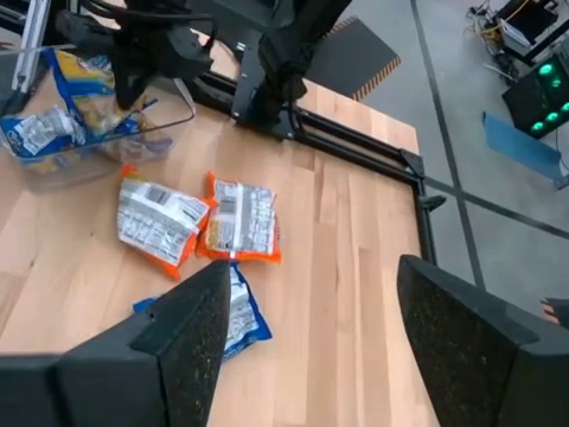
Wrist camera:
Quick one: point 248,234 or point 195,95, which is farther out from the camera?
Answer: Point 195,95
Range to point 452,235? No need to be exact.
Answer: Approximately 227 centimeters
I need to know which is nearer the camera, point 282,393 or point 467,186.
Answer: Point 282,393
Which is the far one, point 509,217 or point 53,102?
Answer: Point 509,217
